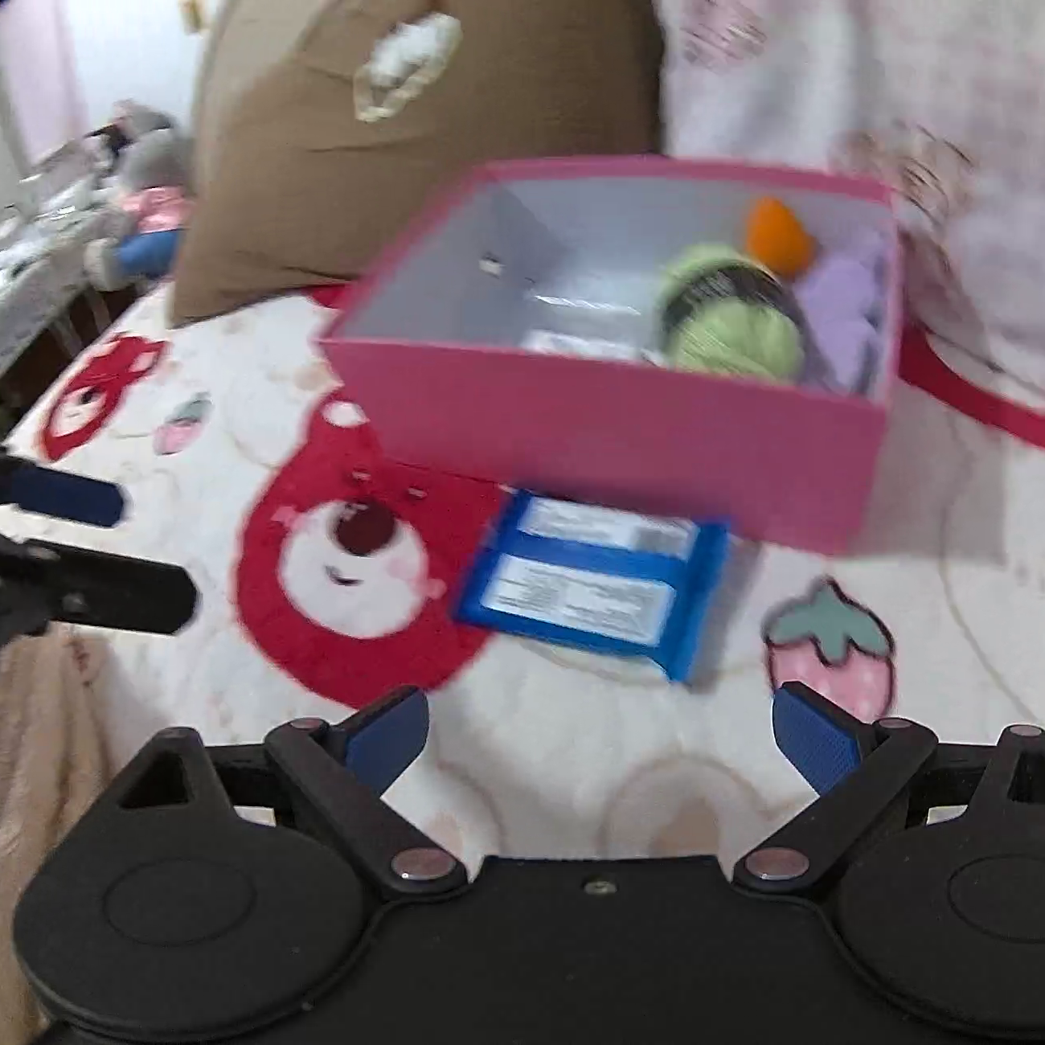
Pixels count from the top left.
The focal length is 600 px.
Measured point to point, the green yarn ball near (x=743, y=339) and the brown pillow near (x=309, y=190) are 479 millimetres apart.
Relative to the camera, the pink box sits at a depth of 410 millimetres.
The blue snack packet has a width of 70 millimetres.
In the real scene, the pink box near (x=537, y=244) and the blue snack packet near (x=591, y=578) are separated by 282 millimetres, point to point.
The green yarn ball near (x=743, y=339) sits 278 millimetres from the camera.
